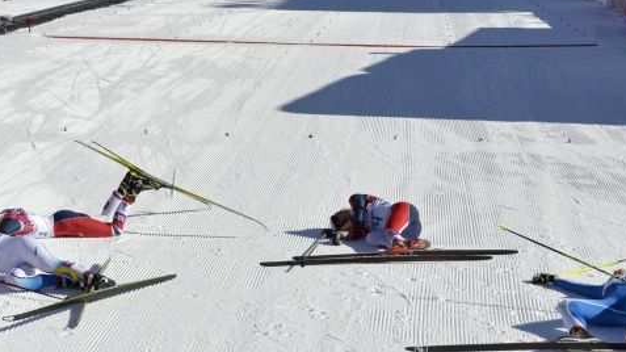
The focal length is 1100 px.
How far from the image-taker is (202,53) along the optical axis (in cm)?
2189

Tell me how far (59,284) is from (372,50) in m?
15.4

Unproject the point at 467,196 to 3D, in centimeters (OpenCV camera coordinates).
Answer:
(153, 20, 1092)

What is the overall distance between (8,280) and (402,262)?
3.01 meters

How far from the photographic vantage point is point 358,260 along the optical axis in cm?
868

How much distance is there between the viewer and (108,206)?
31.1 feet

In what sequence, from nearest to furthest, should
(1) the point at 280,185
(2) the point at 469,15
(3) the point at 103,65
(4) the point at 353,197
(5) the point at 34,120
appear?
(4) the point at 353,197 < (1) the point at 280,185 < (5) the point at 34,120 < (3) the point at 103,65 < (2) the point at 469,15

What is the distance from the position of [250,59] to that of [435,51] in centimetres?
397

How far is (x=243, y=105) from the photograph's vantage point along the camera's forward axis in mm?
16133

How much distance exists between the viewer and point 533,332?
7182 mm

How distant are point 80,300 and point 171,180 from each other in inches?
159

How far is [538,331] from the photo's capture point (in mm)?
7215

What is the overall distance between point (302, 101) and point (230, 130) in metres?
2.49

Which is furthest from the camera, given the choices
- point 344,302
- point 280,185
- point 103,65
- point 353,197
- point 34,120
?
point 103,65

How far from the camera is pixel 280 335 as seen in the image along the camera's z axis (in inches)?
279

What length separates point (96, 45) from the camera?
22.7 m

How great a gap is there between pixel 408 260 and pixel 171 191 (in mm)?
3209

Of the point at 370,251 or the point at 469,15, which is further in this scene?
the point at 469,15

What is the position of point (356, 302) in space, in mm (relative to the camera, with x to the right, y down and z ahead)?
(301, 885, 7726)

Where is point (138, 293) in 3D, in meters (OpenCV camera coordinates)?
(-1.26, 0.85, 7.89)

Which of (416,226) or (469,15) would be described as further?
(469,15)

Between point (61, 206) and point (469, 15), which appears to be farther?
point (469, 15)

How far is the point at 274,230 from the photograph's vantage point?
31.7 ft
